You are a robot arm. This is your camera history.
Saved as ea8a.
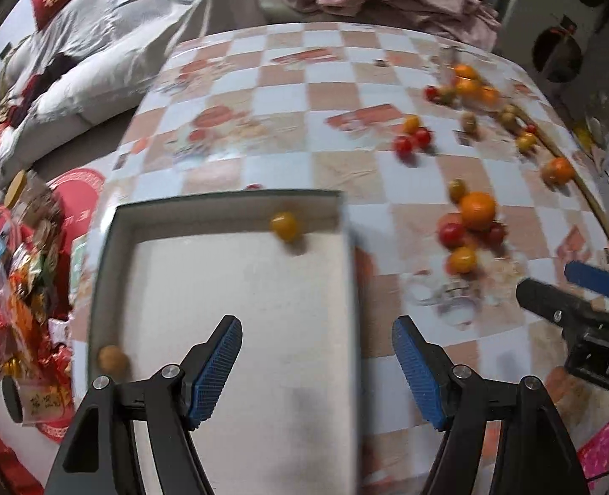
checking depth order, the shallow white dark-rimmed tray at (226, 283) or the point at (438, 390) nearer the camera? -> the point at (438, 390)
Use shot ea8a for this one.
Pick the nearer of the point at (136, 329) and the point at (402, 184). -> the point at (136, 329)
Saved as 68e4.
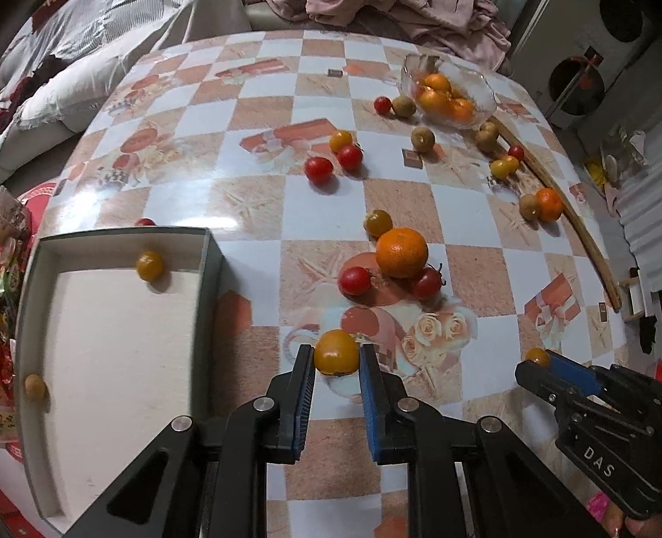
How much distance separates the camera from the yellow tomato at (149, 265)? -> about 6.4 inches
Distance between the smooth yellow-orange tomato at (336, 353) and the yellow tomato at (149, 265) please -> about 5.8 inches
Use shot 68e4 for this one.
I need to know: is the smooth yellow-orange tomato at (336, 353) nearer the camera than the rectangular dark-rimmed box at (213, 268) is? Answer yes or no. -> yes
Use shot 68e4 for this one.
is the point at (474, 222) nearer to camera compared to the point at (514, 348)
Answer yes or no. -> no
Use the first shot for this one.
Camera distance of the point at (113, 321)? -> about 7.3 inches
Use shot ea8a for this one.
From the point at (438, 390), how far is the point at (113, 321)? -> about 9.9 inches
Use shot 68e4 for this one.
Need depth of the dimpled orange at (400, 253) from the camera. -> about 6.8 inches
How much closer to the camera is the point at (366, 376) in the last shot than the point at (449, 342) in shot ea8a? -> 3.2 inches
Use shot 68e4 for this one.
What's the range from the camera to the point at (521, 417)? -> about 6.4 inches
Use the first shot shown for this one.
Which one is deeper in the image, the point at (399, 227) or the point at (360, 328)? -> the point at (399, 227)
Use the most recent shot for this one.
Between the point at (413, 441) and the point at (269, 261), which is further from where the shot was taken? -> the point at (269, 261)
